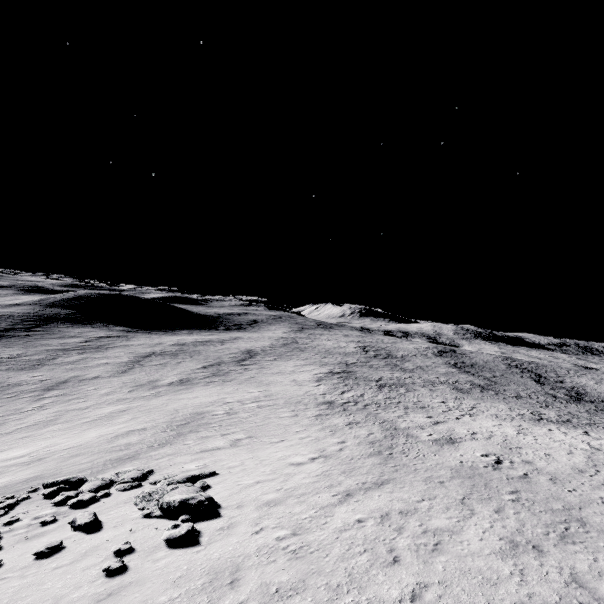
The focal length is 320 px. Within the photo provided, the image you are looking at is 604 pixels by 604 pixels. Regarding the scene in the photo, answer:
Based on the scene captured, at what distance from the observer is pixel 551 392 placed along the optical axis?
53.7 metres

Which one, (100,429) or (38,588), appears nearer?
(38,588)

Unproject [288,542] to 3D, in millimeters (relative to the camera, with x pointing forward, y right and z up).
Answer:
(9238, -383, -7024)

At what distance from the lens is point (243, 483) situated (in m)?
14.0

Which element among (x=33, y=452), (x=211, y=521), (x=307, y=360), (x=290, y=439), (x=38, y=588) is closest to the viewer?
(x=38, y=588)

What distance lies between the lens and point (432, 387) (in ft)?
152

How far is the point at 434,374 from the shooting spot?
57727 mm

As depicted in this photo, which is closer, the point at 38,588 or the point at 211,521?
the point at 38,588

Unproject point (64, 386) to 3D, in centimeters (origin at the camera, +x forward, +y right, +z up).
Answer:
(4201, -3088, -1125)

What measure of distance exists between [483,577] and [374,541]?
2765 millimetres

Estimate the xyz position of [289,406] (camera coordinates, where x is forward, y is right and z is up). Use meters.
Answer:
(31.43, -1.20, -10.46)

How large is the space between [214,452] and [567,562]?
53.7ft

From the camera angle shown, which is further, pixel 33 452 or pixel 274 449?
pixel 33 452

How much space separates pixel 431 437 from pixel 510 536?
40.8 ft

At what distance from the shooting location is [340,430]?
75.1 ft

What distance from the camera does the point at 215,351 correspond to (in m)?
65.3

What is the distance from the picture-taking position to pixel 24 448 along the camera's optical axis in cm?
2368

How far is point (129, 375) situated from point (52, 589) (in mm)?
43187

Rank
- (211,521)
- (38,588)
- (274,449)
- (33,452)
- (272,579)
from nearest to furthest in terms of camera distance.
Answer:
(272,579)
(38,588)
(211,521)
(274,449)
(33,452)

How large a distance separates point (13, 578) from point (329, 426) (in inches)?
721

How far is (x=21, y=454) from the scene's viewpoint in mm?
22356

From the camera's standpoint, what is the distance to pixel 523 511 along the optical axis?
11010 millimetres

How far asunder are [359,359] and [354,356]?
3.06 m
